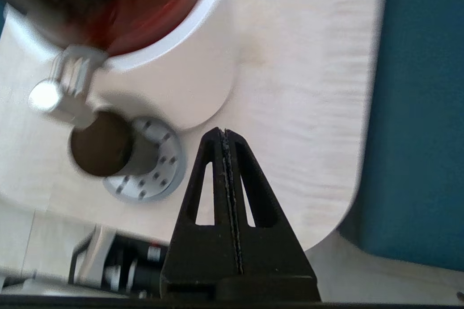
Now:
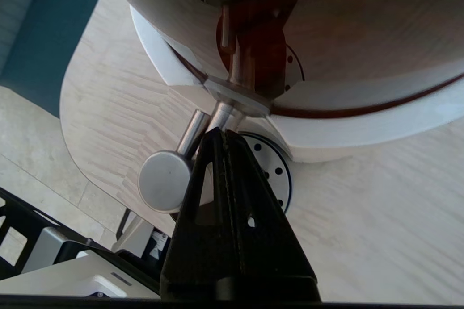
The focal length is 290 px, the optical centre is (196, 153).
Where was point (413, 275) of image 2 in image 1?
[278, 180]
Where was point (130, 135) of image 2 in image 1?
[49, 153]
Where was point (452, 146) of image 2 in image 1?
[273, 89]
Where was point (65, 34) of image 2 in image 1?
out of view
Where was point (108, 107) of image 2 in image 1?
[23, 136]
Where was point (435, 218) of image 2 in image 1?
[278, 138]
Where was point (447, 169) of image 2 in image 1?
[274, 104]
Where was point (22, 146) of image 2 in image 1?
out of view
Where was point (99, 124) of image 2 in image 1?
[18, 153]
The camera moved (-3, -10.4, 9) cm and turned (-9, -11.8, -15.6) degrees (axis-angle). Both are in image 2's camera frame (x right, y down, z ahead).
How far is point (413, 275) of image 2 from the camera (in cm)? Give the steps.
In image 1: (278, 180)
Lens distortion: small
Without the rotation = (278, 180) rotated by (9, 11.8, 15.6) degrees = (341, 166)
Shift in y = 166 - 275 = -109 px
Pixels from centre = 166 - 153 = 13 px
Depth = (focal length * move down - pixels from centre * move ahead) / shift = (290 * (-10.4) - 13 * 9) / (-109) = (-3016 - 117) / (-109) = -3133 / (-109) = 28.7 cm
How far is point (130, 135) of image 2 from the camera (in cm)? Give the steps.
In image 1: (49, 153)
Lens distortion: small
Without the rotation = (49, 153) rotated by (9, 11.8, 15.6) degrees = (126, 79)
Shift in y = 79 - 135 = -56 px
Pixels from centre = 79 - 153 = -74 px
Depth = (focal length * move down - pixels from centre * move ahead) / shift = (290 * (-10.4) - (-74) * 9) / (-56) = (-3016 - (-666)) / (-56) = -2350 / (-56) = 42.0 cm
